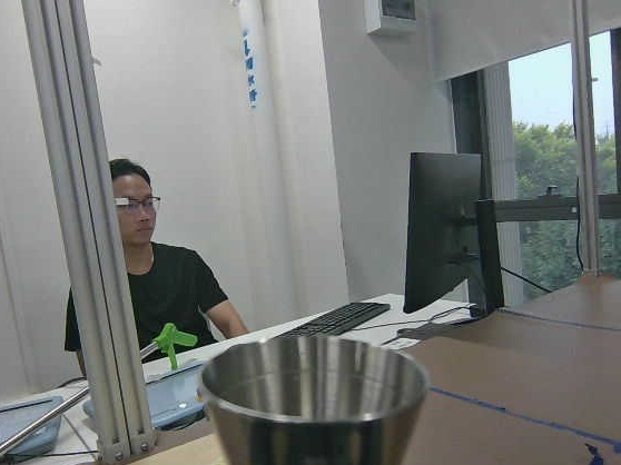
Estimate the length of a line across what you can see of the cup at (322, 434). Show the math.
Real span ≈ 8.3 cm
Endpoints: (217, 434), (410, 434)
Apparent span = 410 − 217 = 193 px
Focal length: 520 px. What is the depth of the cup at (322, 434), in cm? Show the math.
Distance from the camera = focal length × real span ÷ apparent span = 520 × 8.3 ÷ 193 = 22.4 cm
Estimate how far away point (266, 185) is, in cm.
274.2
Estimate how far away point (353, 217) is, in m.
2.552
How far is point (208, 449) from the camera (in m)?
0.598
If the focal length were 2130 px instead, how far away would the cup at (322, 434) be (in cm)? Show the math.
Distance from the camera = focal length × real span ÷ apparent span = 2130 × 8.3 ÷ 193 = 91.6 cm
